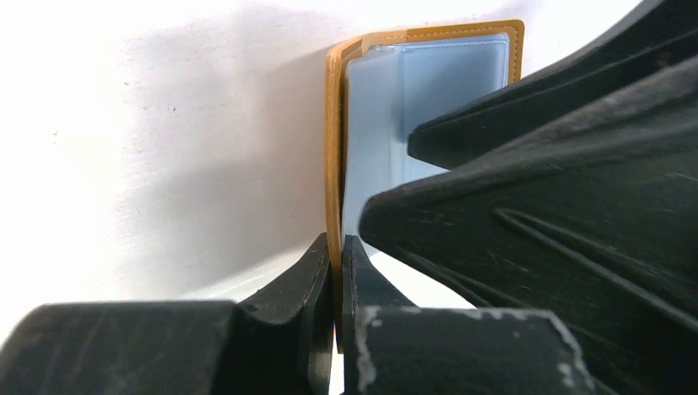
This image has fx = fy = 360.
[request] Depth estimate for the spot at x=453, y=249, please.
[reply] That's 8.7 cm.
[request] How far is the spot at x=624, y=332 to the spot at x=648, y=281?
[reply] It's about 1.3 cm.
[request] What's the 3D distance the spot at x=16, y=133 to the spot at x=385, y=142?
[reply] About 13.5 cm, straight-line.
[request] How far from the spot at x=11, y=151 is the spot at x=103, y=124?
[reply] Roughly 2.6 cm in a straight line.
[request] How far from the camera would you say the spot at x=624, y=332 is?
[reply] 7.5 cm or so.
